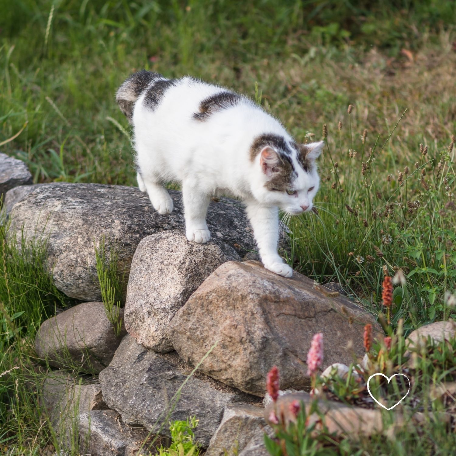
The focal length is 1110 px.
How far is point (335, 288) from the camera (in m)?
6.215
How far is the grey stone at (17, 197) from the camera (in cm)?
791.0
